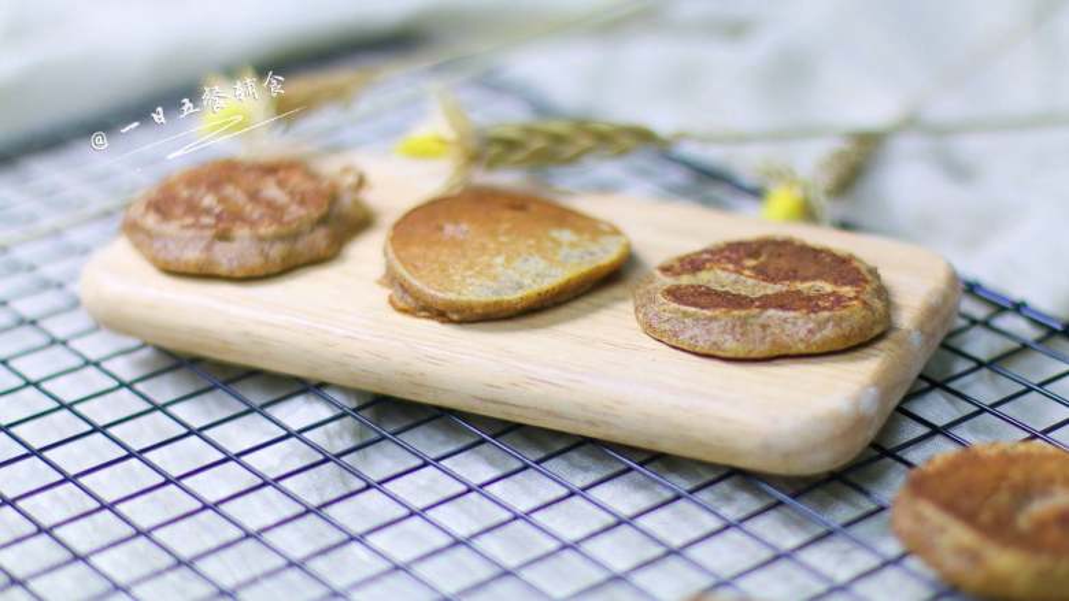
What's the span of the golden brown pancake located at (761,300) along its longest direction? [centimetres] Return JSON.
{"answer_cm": 5.7}
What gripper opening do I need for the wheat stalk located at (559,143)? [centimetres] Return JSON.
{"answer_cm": 1.2}
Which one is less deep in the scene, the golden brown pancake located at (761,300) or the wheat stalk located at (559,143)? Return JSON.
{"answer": "golden brown pancake"}
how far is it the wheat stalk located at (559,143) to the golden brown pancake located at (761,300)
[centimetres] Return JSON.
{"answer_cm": 10.7}
